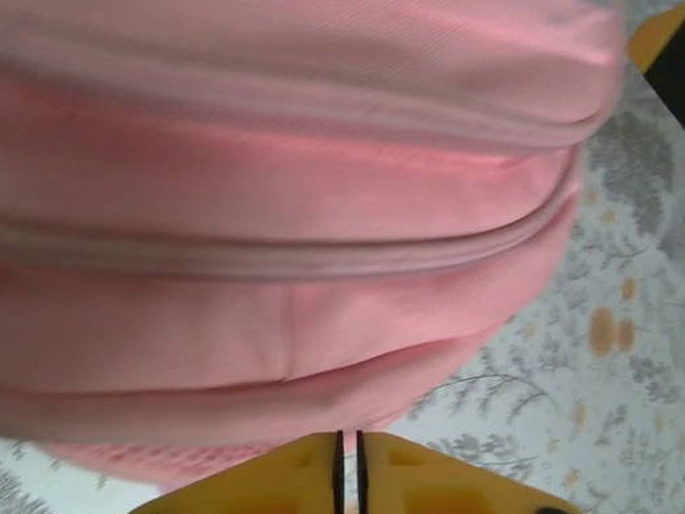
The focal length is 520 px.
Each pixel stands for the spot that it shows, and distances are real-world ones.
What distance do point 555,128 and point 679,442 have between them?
0.475 metres

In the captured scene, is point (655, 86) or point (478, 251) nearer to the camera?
point (478, 251)

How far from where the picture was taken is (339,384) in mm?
149

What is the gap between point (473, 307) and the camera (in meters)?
0.164

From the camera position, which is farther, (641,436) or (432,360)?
(641,436)

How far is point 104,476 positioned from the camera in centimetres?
19.0

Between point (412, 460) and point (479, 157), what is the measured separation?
99mm

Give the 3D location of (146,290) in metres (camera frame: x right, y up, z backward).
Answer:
(-0.046, -0.008, -0.120)

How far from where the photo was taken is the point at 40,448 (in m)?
0.178

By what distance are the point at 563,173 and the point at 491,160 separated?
0.043 m

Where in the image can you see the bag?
[244,186]

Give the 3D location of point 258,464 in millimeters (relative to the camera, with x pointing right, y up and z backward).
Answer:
(-13, -31, -77)

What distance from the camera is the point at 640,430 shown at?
441 millimetres

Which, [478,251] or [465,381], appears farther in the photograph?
[465,381]

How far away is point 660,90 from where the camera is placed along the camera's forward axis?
0.228 meters

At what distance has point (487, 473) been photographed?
7.3 cm

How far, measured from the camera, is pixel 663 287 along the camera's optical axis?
0.469 meters

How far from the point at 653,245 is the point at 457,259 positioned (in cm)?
38.9
